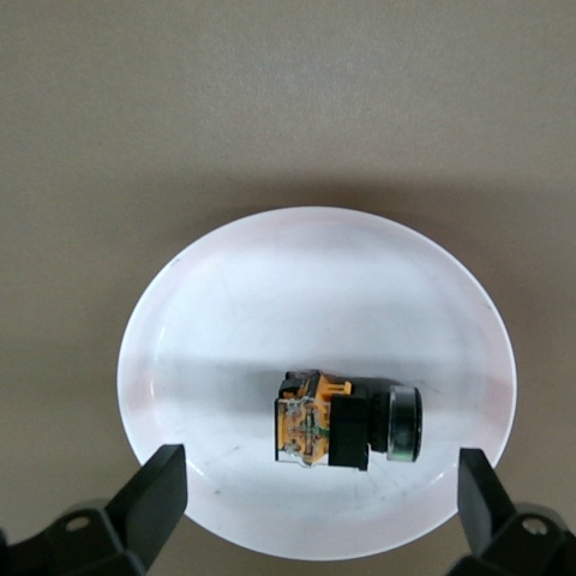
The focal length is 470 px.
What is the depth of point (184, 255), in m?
0.192
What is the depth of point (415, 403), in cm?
21.4
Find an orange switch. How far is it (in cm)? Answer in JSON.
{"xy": [330, 419], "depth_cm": 20.6}
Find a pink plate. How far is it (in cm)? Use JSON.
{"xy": [318, 301], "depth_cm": 22.0}
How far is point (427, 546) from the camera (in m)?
0.264
